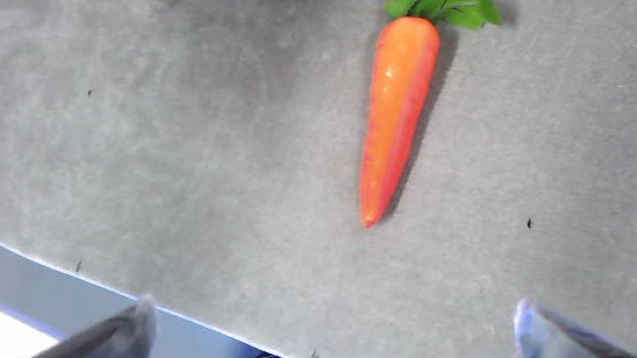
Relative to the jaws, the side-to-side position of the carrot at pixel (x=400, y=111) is 3.9 cm to the right.
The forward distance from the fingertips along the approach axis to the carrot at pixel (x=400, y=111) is 22.3 cm.
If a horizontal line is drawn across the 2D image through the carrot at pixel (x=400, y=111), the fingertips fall below it.
